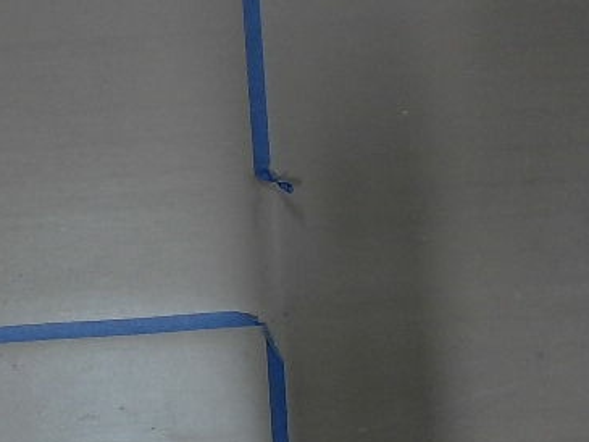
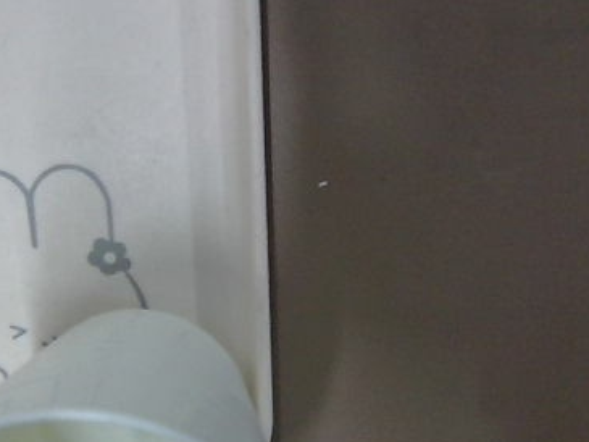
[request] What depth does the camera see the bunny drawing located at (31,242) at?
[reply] 20.4 cm
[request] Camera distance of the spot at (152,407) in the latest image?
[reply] 14.1 cm
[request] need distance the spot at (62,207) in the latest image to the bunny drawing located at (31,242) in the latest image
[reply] 1.4 cm
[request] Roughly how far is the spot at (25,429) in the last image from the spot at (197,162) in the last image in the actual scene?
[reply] 8.5 cm
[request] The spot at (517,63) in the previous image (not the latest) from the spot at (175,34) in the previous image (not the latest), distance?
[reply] 20.2 cm
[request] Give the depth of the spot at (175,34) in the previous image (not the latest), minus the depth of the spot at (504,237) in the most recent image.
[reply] 23.4 cm
